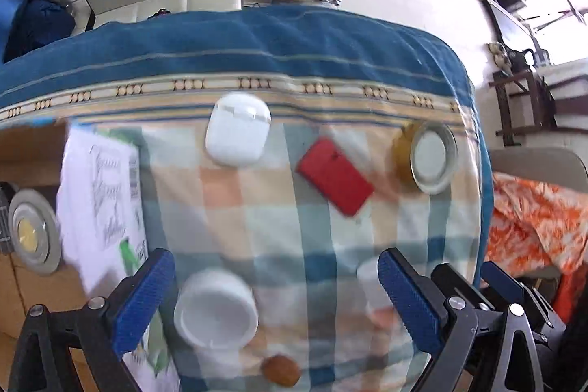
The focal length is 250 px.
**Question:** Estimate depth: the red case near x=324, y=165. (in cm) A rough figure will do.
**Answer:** Approximately 21 centimetres.

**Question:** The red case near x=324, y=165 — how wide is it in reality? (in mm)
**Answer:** Best guess: 37 millimetres.

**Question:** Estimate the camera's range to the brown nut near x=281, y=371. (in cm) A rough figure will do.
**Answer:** 20 centimetres.

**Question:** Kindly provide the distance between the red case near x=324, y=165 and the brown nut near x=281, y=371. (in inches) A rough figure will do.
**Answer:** approx 8 inches

